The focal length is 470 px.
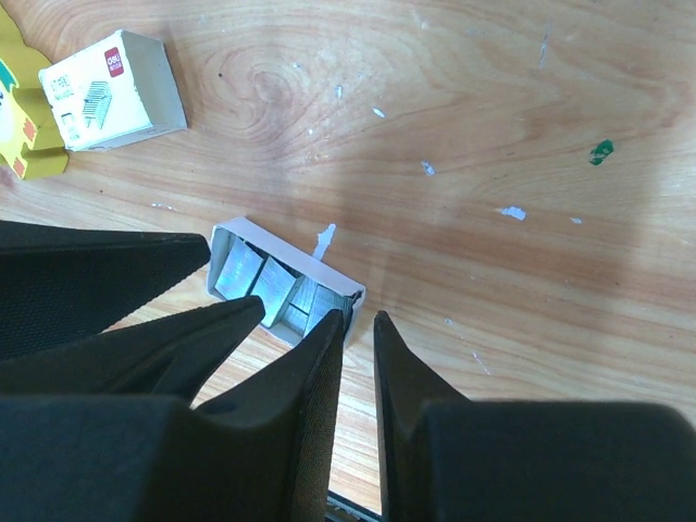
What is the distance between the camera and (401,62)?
0.403 ft

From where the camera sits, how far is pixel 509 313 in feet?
0.428

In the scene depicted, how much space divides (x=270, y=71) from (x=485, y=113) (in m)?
0.070

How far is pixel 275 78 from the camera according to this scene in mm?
147

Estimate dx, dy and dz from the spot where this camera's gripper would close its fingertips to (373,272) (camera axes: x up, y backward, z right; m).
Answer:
(0.015, -0.003, 0.005)

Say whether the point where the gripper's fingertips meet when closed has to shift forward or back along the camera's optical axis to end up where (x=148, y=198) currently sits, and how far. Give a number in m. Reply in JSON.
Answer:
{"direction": "forward", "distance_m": 0.053}

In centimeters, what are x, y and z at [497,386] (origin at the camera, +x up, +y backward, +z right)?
(-3.9, -14.1, 4.6)

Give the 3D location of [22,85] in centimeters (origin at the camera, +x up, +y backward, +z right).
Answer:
(7.1, -19.5, -13.1)

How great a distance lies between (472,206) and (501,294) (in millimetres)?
27

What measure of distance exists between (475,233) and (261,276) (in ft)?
0.248

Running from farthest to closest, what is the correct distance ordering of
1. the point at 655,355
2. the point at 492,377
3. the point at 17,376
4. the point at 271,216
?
the point at 271,216
the point at 492,377
the point at 655,355
the point at 17,376

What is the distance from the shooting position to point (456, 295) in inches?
5.43

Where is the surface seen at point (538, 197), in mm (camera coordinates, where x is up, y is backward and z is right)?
(16, -115, 48)

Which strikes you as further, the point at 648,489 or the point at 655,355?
the point at 655,355

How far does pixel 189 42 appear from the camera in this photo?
6.33 inches

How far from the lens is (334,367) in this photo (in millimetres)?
118

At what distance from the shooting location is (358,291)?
6.01 inches

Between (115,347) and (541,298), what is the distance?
4.10 inches

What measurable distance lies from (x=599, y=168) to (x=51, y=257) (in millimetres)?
131

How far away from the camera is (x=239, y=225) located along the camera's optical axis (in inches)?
6.61

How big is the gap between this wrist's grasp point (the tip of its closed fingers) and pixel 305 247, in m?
0.033

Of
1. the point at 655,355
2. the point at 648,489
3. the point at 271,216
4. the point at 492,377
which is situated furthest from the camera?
the point at 271,216

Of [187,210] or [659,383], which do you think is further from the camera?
[187,210]

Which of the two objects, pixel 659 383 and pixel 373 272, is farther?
pixel 373 272

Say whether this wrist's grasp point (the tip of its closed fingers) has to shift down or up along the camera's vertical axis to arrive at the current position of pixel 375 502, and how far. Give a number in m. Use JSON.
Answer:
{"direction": "down", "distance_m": 0.081}

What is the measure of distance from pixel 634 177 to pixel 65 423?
11.3 cm

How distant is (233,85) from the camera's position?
157 millimetres
